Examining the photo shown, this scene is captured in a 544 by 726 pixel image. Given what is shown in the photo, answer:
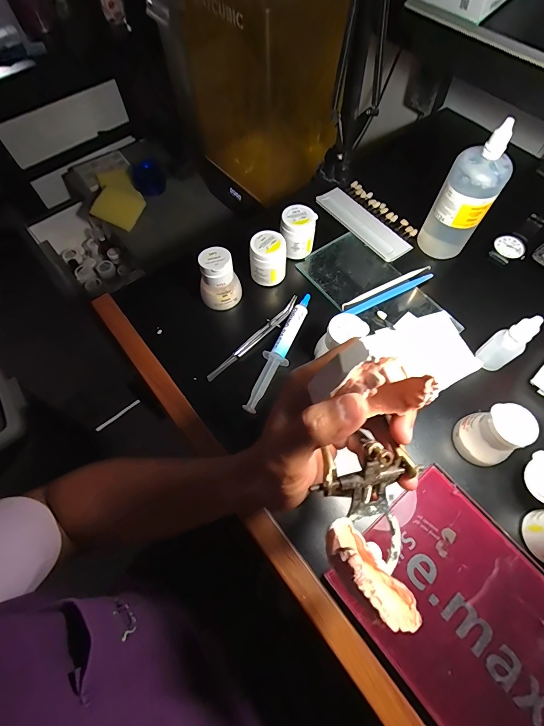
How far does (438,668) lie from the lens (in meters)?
0.26

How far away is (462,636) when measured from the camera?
0.27m

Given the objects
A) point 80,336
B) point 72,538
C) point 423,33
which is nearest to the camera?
point 72,538

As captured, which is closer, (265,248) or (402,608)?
(402,608)

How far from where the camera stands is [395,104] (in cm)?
63.8

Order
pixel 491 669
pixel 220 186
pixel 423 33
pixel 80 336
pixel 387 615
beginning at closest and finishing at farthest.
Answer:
pixel 387 615 < pixel 491 669 < pixel 423 33 < pixel 220 186 < pixel 80 336

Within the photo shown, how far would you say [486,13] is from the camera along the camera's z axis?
0.36 m

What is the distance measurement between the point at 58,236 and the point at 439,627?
1.08 metres

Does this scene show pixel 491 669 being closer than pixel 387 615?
No

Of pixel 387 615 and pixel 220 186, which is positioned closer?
pixel 387 615

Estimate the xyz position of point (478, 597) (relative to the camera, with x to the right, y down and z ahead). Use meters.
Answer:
(0.174, 0.198, 0.286)

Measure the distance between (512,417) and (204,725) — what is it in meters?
0.37

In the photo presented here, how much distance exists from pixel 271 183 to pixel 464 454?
0.66 meters

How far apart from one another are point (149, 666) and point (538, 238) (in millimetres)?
638

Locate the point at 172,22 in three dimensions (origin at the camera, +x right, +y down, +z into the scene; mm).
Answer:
(-179, -610, 608)

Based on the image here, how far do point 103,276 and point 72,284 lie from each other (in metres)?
0.08

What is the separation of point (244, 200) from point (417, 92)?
0.36 m

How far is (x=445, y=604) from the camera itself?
28.4 cm

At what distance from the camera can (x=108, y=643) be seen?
0.839 feet

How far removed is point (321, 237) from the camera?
0.46m

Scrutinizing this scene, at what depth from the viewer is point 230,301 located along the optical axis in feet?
1.35

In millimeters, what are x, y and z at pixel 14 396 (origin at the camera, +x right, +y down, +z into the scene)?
(-612, 78, 807)

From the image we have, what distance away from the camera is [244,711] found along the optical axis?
1.281 ft
